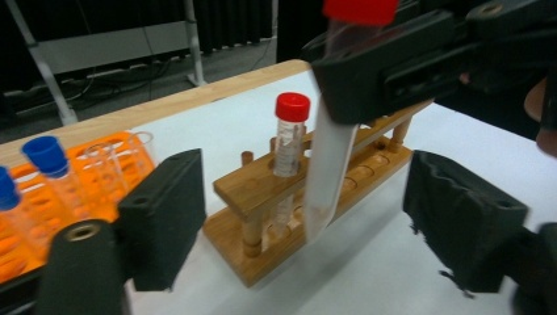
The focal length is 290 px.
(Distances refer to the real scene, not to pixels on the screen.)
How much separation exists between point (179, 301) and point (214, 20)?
2310 mm

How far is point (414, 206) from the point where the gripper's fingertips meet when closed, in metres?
0.04

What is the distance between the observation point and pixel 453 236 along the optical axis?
0.07m

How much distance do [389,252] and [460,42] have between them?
20.3 cm

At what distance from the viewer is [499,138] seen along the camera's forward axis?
0.39 metres

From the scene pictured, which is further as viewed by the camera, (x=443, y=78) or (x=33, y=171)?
(x=33, y=171)

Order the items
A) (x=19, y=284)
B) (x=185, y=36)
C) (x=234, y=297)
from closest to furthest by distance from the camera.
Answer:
(x=19, y=284) → (x=234, y=297) → (x=185, y=36)

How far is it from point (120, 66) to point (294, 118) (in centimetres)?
216.6

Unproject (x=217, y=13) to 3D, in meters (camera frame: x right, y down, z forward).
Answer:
(-0.462, -1.092, 2.145)

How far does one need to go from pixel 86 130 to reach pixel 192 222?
398mm

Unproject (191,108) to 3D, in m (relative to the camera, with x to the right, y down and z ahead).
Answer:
(-0.140, -0.080, 0.458)

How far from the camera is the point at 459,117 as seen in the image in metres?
0.43

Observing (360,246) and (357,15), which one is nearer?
(357,15)

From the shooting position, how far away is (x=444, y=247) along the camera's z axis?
75 mm

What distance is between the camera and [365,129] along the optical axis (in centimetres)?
23.2

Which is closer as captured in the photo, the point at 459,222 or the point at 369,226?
the point at 459,222

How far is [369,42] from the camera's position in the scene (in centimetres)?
8.4

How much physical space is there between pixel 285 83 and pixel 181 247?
44.4cm

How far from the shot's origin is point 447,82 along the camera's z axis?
0.08 metres

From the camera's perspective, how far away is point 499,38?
2.78 inches

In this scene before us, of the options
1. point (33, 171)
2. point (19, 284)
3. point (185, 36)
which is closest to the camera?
point (19, 284)

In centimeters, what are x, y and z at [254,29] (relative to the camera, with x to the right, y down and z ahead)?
(-20.9, -110.4, 243.9)

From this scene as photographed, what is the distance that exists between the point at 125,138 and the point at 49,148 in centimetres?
12.7

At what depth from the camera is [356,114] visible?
0.09 m

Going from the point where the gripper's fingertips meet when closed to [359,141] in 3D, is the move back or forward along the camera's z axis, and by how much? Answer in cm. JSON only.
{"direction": "forward", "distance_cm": 10.8}

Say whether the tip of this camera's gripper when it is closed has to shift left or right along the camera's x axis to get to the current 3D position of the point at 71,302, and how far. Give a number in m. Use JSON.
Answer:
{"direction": "left", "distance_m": 0.042}

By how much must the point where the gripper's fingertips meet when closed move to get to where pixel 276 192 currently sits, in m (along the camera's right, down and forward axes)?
(-0.011, 0.013, 0.061)
